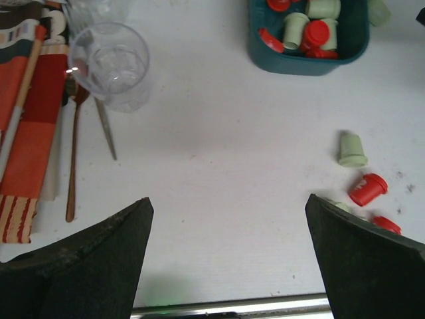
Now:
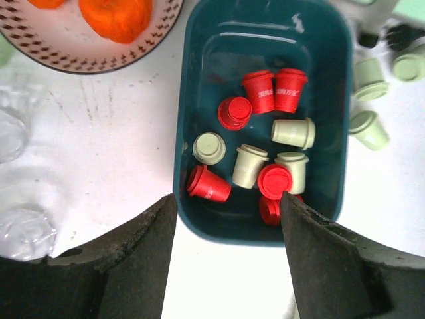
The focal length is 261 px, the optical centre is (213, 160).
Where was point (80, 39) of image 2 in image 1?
out of view
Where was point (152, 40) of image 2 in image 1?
out of view
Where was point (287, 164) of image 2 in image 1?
[322, 22]
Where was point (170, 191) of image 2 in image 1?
[235, 56]
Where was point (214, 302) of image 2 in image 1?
[276, 139]
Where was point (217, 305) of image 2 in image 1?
[279, 141]
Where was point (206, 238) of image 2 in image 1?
[277, 57]
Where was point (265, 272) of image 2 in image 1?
[312, 115]
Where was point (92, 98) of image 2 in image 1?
out of view
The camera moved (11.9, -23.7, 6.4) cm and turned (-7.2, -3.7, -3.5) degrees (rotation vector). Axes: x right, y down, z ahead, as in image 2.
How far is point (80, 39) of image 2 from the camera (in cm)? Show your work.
Match in image 1: out of view, so can't triangulate
Depth by eye ≈ 28.8 cm
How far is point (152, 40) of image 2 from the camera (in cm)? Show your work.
Match in image 1: out of view, so can't triangulate
Depth by eye ≈ 27.5 cm
